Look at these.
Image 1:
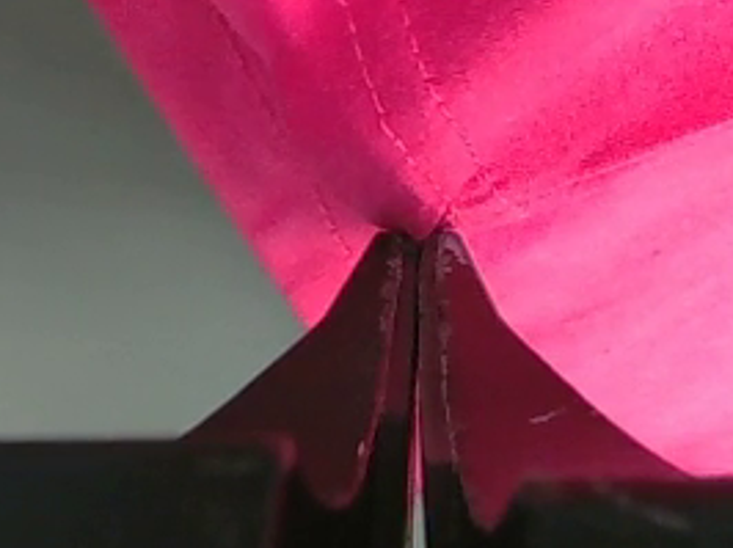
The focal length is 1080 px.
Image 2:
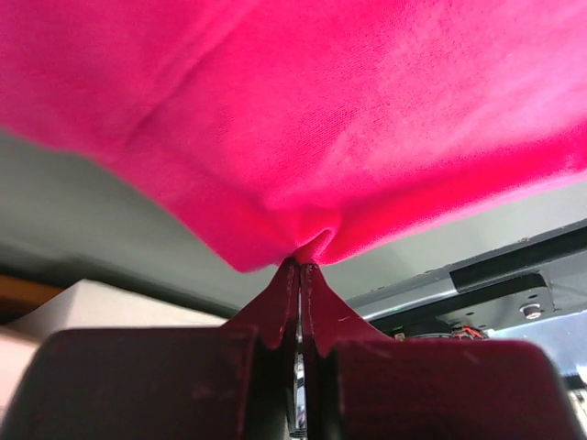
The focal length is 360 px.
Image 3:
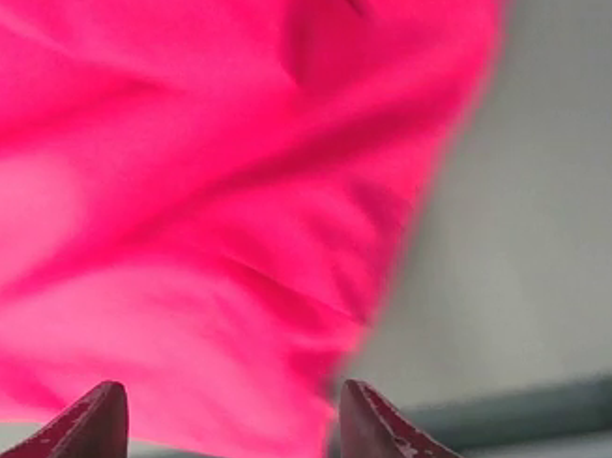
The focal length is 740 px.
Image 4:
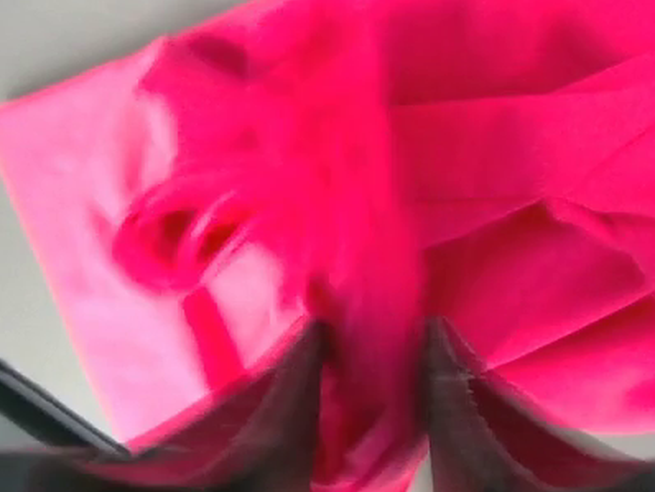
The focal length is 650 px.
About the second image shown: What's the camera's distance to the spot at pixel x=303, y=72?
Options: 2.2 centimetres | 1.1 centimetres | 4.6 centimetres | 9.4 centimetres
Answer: 9.4 centimetres
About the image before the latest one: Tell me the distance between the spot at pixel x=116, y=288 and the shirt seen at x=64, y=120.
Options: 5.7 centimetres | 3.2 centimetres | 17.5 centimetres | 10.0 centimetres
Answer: 5.7 centimetres
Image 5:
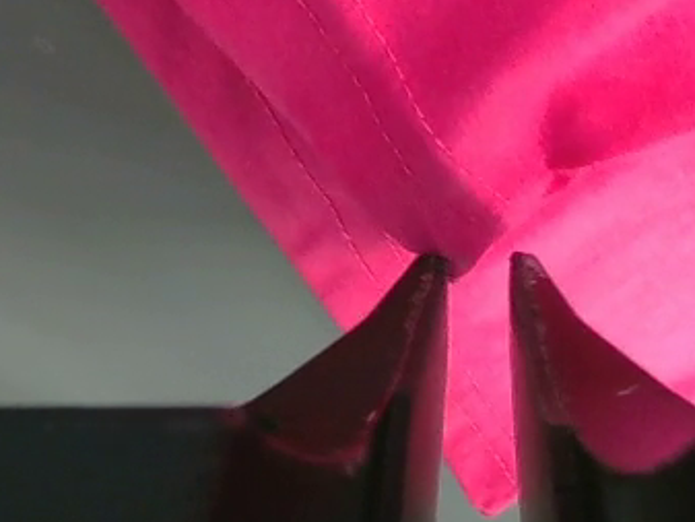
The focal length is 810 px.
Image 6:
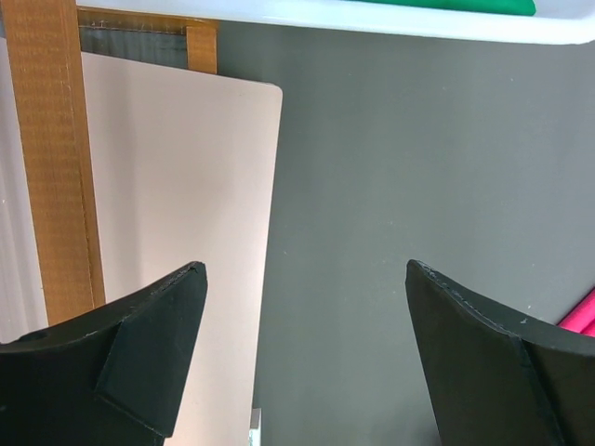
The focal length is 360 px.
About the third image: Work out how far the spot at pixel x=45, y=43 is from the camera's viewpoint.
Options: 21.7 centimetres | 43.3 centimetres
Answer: 21.7 centimetres
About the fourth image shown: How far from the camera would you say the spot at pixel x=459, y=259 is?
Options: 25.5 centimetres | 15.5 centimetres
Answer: 15.5 centimetres
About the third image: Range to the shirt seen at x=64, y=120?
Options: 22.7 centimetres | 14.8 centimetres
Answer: 22.7 centimetres
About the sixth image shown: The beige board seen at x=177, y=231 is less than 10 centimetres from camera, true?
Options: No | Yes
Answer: No
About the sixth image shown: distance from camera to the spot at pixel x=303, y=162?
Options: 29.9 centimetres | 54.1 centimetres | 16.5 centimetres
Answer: 29.9 centimetres
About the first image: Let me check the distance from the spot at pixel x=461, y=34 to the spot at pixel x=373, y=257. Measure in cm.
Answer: 2.9 centimetres
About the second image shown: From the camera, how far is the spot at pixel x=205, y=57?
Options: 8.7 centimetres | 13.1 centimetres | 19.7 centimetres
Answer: 8.7 centimetres
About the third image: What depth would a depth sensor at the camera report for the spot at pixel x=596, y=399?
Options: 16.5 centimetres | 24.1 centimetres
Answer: 24.1 centimetres
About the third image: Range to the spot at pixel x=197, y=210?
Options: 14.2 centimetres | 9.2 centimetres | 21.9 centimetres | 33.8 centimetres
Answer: 21.9 centimetres
